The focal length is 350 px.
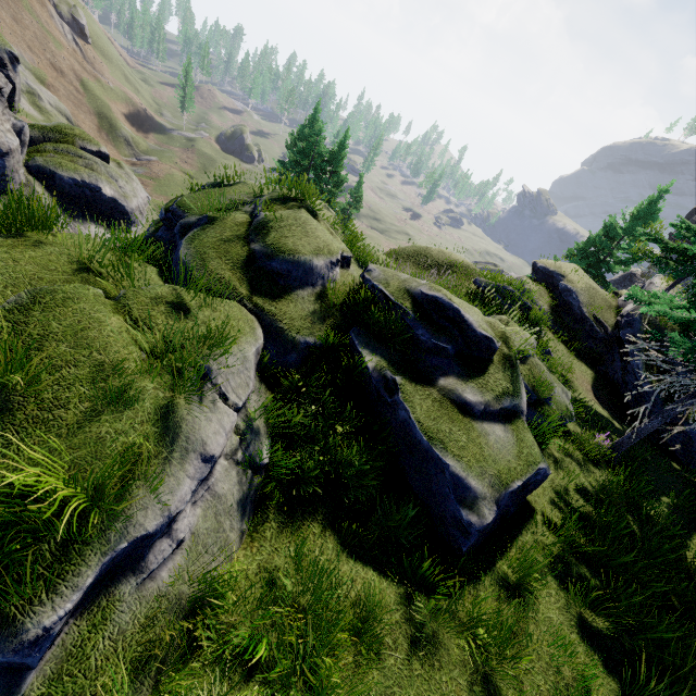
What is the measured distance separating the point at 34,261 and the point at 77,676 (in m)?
4.76

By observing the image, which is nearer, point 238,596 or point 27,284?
point 238,596

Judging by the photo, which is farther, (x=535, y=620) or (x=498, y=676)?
(x=535, y=620)

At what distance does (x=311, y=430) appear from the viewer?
6602 mm

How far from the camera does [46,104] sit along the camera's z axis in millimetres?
48844

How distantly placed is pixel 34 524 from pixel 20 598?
47 centimetres

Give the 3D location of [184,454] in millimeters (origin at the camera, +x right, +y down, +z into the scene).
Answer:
(-1903, 1233, 4047)

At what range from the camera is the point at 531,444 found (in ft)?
23.0

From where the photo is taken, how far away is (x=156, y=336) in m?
4.53

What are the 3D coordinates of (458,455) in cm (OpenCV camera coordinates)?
(188, 183, 594)

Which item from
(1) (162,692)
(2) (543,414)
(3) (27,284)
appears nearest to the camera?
(1) (162,692)

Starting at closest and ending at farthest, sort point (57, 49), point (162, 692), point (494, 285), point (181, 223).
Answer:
point (162, 692) → point (181, 223) → point (494, 285) → point (57, 49)

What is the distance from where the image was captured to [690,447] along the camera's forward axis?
12.0m

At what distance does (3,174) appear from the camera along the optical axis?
42.4ft

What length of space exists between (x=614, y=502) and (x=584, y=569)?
9.24ft

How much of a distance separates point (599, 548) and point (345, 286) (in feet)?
24.2

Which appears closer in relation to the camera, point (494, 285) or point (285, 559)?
point (285, 559)

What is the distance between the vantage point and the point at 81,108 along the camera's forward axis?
54844 millimetres

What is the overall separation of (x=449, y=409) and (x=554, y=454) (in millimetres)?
4843

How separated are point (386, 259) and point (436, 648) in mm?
14097

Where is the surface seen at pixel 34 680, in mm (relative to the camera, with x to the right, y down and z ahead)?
(-2458, 2603, 2727)

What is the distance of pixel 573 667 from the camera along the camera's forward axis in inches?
188

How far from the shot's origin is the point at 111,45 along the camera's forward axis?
76.4m
